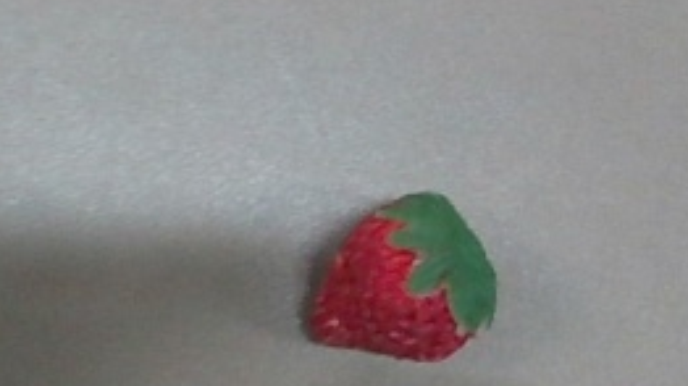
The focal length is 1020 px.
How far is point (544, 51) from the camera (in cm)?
23.1
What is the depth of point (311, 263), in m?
0.212
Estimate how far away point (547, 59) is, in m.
0.231
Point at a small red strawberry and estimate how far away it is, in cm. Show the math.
Pixel: (408, 290)
Opposite edges: (335, 261), (496, 290)
Span in the image = √((496 − 335)² + (290 − 261)²) = 164 px
Actual span ≈ 3.1 cm
Depth = focal length × actual span / span in the image = 1020 × 3.1 / 164 = 19.3 cm
